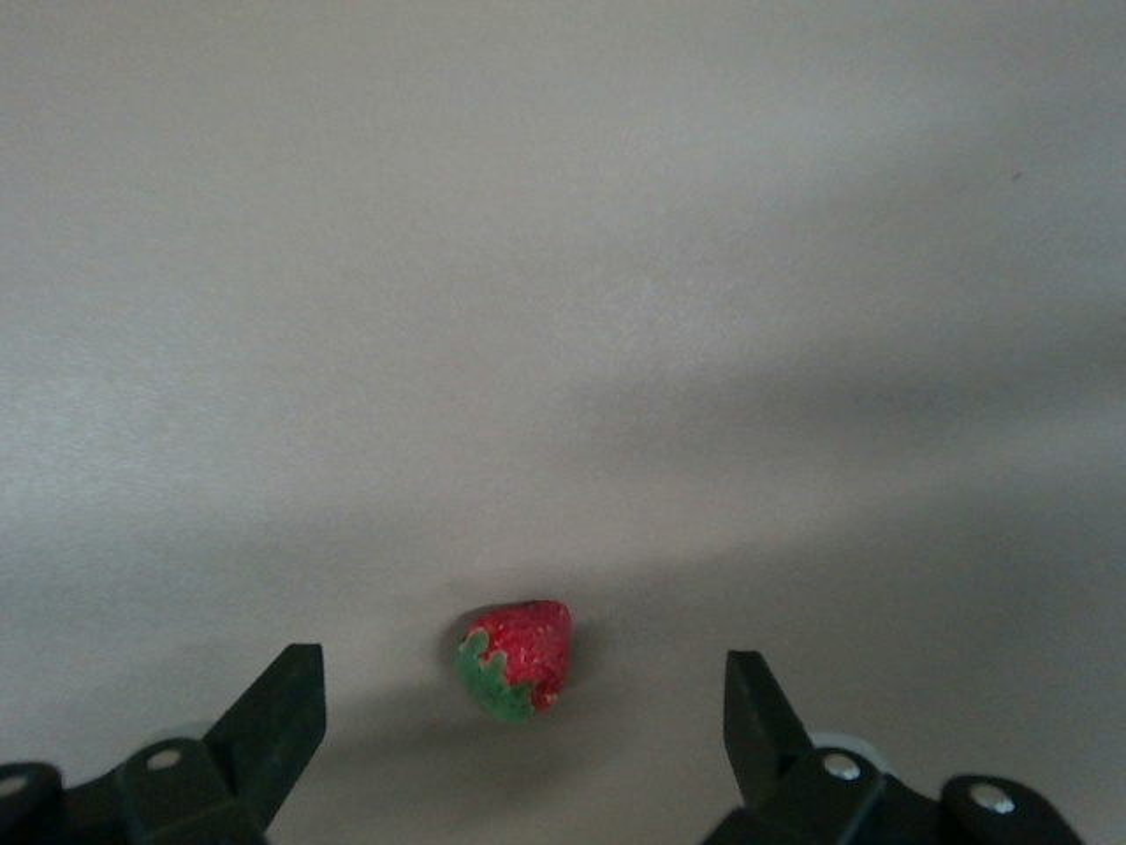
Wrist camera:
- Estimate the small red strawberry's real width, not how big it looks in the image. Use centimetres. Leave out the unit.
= 3.1
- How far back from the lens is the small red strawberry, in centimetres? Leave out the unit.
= 18.3
